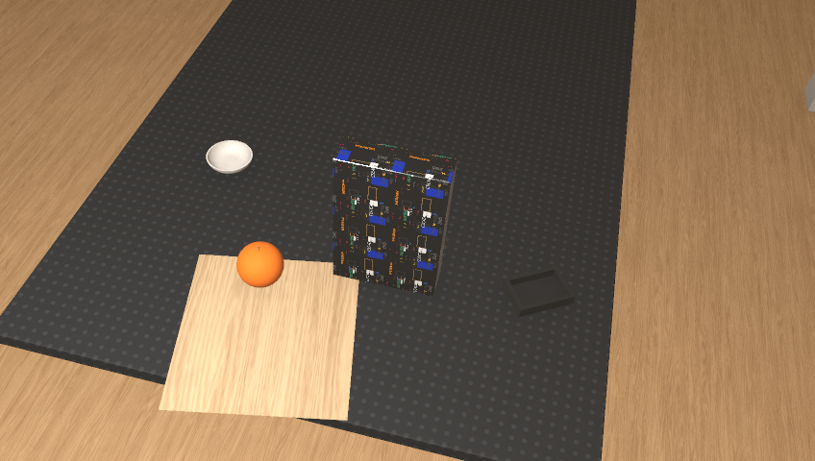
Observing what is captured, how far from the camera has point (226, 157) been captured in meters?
1.58

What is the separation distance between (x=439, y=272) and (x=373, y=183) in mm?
266

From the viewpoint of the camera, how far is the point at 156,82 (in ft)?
9.29

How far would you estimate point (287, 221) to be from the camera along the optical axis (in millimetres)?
1484

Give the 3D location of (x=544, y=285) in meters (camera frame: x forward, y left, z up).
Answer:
(1.418, -0.243, -0.098)

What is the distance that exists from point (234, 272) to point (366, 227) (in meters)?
0.27

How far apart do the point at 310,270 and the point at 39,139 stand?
160.4 cm

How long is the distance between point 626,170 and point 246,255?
5.589 ft

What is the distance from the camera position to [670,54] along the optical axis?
317.2 cm

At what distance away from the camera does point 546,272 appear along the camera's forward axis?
4.660 feet

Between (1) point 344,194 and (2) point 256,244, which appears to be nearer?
(1) point 344,194

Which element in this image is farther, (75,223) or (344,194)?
(75,223)

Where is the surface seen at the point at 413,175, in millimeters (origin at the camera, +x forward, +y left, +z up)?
(1191, -9, 82)

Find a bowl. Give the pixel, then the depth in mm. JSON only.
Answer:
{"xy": [229, 157], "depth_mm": 1584}

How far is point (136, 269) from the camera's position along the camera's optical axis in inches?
54.46

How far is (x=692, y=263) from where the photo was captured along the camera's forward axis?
2423 millimetres

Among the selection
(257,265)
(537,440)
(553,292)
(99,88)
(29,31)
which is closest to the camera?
(537,440)

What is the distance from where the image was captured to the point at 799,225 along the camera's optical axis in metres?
2.57
